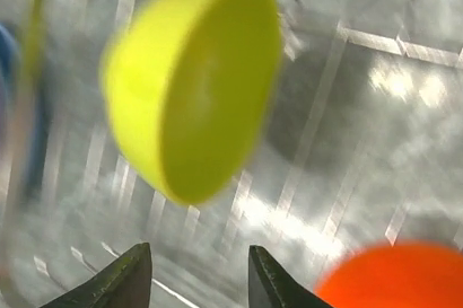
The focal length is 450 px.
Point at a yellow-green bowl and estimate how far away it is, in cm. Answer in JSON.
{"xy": [183, 34], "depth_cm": 16.5}
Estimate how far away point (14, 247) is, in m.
0.473
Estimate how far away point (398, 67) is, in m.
0.241
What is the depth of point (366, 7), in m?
0.247
